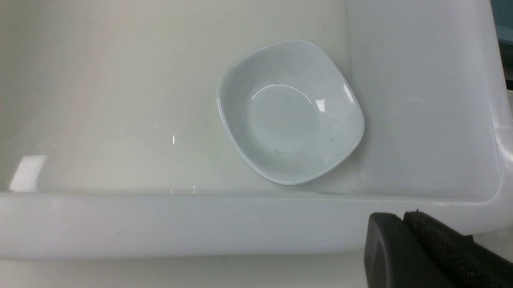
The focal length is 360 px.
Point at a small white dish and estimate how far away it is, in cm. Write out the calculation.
Position in the image: (291, 110)
Opposite edges: (255, 52), (323, 173)
Span in the image = sqrt((323 - 255)^2 + (173 - 52)^2) = 139 px
Actual span ≈ 13.6 cm
Depth = focal length * actual span / span in the image = 360 * 13.6 / 139 = 35.2 cm
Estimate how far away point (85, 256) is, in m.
0.160
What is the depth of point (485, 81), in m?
0.239
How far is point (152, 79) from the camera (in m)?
0.329
